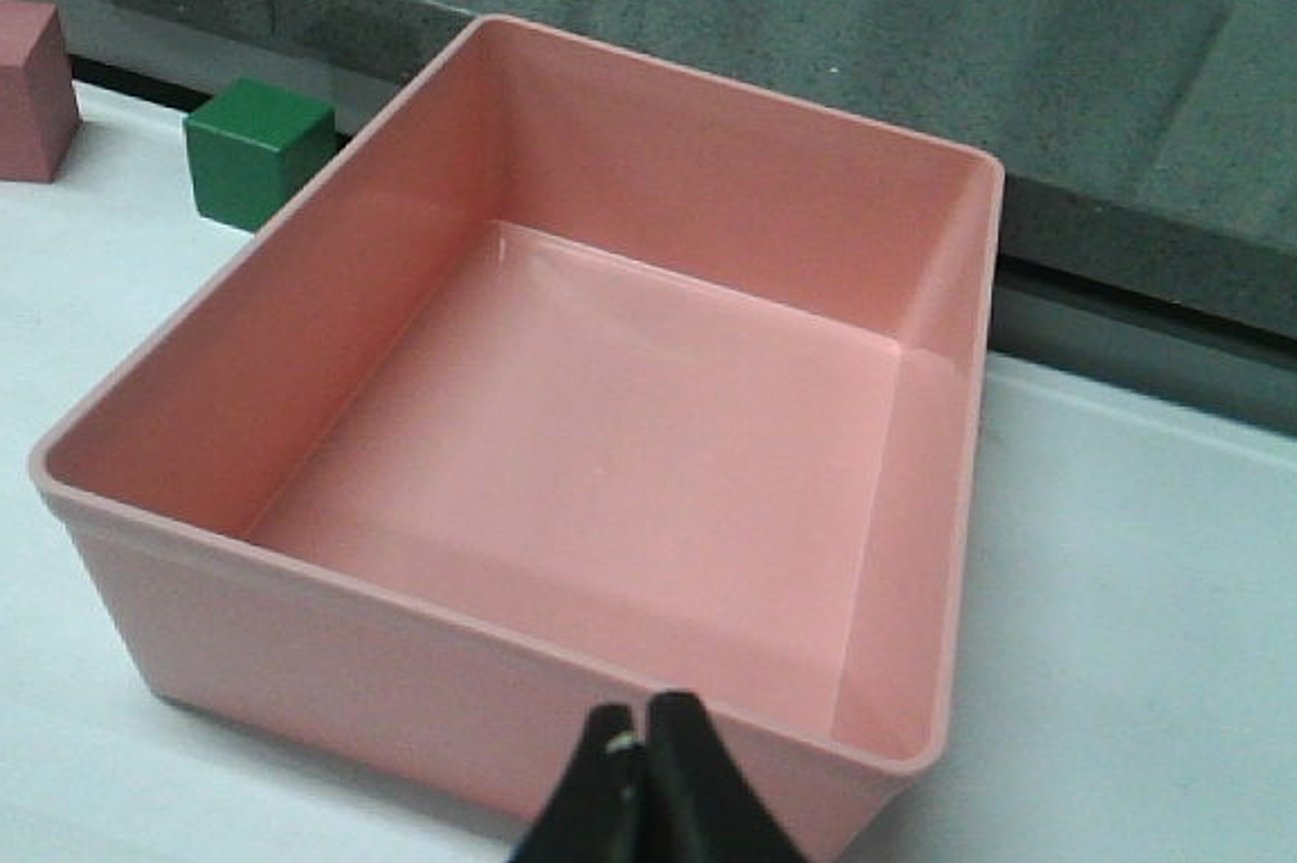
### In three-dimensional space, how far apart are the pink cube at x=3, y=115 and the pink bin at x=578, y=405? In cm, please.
Close to 28.9 cm.

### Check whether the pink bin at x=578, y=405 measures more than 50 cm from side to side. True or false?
False

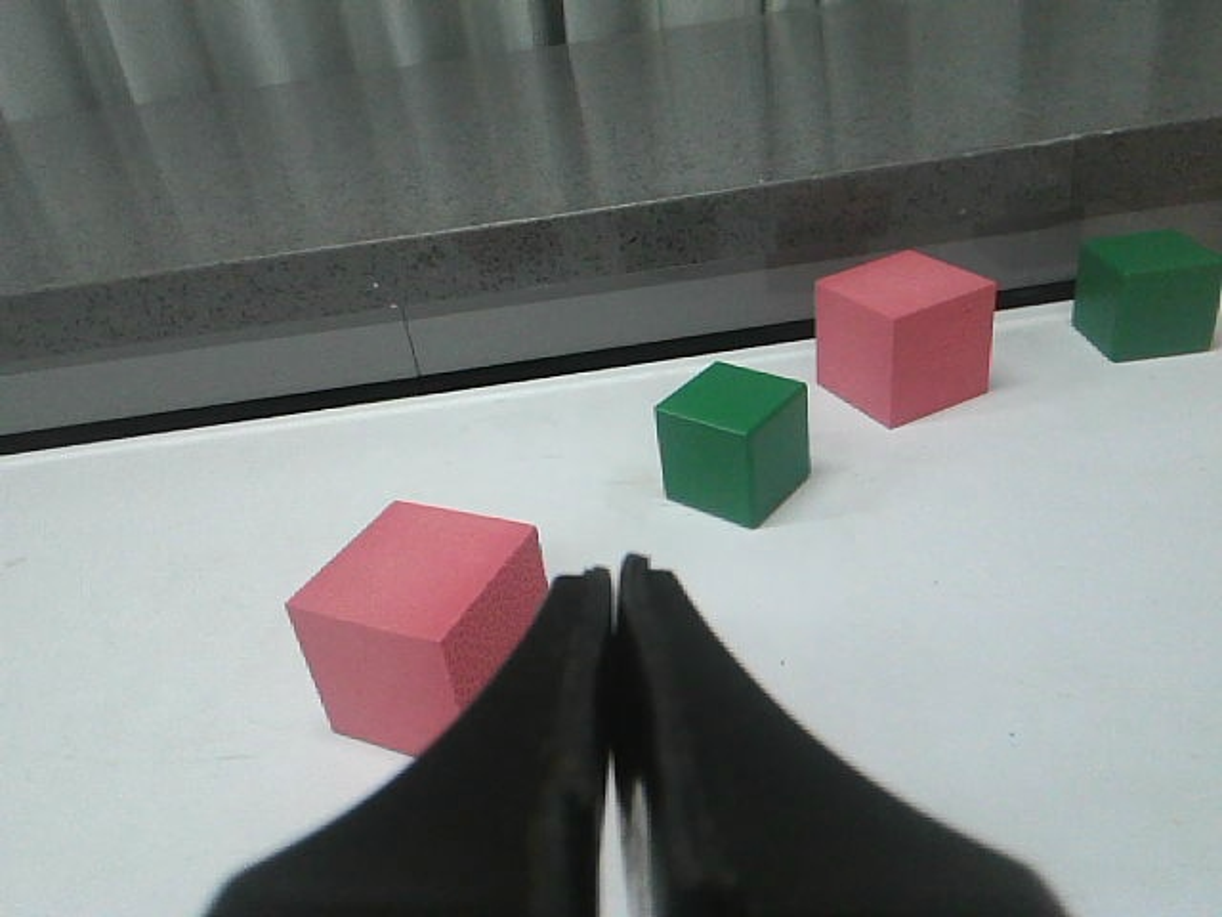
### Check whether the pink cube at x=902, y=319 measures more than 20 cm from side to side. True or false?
False

